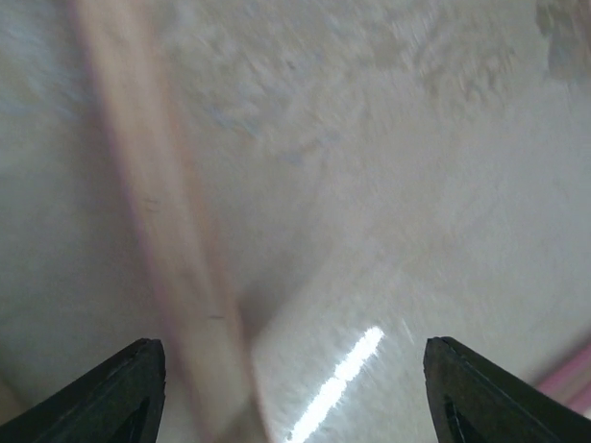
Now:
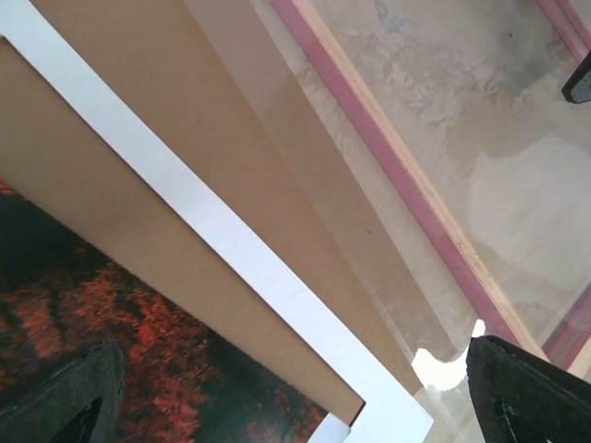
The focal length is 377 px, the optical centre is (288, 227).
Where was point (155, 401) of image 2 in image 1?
out of view
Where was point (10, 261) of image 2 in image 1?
out of view
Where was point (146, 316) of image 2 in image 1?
out of view
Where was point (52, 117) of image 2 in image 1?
out of view
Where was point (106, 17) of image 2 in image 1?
out of view
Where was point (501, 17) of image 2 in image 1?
out of view
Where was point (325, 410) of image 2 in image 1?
out of view
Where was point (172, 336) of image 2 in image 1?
out of view
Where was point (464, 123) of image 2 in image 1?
[366, 146]
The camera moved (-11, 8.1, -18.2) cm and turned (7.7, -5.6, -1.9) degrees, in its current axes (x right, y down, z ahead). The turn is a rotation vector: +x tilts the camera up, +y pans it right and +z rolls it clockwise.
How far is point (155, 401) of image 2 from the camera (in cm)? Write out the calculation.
Same point in image 1: out of view, so can't triangulate
Depth ≈ 19.5 cm
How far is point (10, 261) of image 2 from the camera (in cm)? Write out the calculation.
Same point in image 1: out of view, so can't triangulate
Depth ≈ 18.7 cm
